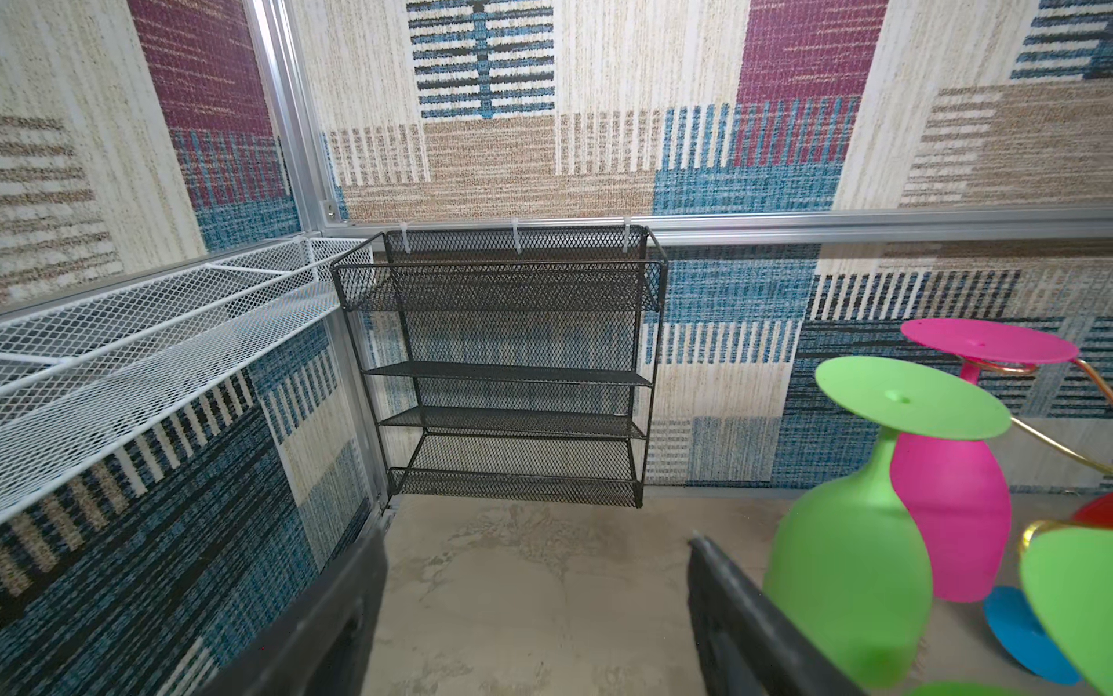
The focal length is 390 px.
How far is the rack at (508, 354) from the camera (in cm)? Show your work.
Actual size ≈ 45.2 cm
Edges: (355, 353), (656, 367)
Size in pixels = √((656 - 355)² + (367 - 353)²) = 301 px
Depth = focal length × actual size / size in pixels = 390 × 45.2 / 301 = 58.6 cm
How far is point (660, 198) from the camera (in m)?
0.482
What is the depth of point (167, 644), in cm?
32.7
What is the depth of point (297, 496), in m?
0.487
